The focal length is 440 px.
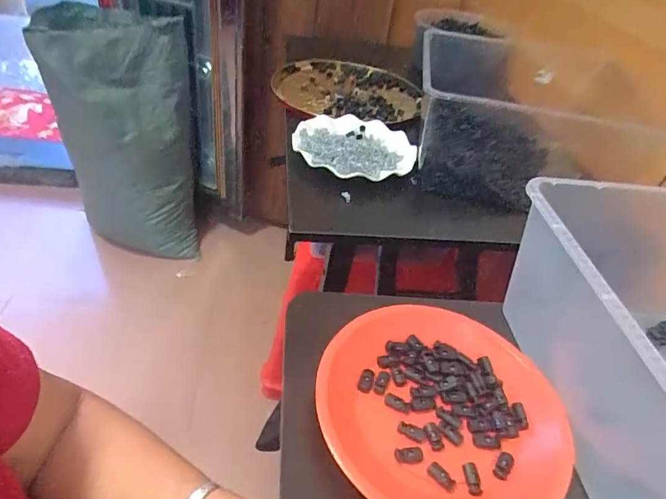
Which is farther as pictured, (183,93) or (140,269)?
(140,269)

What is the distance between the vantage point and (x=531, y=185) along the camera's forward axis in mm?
403

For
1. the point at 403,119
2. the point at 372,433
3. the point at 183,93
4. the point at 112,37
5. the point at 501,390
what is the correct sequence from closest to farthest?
the point at 372,433 < the point at 501,390 < the point at 403,119 < the point at 112,37 < the point at 183,93

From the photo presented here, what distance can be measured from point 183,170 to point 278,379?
744 mm

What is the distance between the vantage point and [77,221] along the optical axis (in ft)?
5.090

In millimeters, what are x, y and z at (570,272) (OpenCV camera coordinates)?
(228, 23, 440)

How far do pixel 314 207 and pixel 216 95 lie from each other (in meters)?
0.814

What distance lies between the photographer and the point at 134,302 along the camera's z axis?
157.9 centimetres

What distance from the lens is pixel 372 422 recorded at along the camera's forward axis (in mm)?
357

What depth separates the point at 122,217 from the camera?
134.5cm

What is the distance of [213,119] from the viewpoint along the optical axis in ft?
4.657

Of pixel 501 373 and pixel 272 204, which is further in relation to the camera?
pixel 272 204

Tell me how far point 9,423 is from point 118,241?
4.376 ft

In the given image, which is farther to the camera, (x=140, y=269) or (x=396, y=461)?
(x=140, y=269)

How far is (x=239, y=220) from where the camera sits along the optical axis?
1656mm

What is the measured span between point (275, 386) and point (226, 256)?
0.681 meters

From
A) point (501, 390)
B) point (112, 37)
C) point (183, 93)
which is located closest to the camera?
point (501, 390)

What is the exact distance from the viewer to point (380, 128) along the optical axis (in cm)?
73.0

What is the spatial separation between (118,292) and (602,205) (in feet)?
5.022

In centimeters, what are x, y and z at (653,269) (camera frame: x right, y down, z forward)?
(40.7, 2.5, 58.6)

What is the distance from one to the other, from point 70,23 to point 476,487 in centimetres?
123.9

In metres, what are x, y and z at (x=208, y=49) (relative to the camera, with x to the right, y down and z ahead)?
(-0.346, -0.557, 1.222)

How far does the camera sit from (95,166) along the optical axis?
1220 millimetres
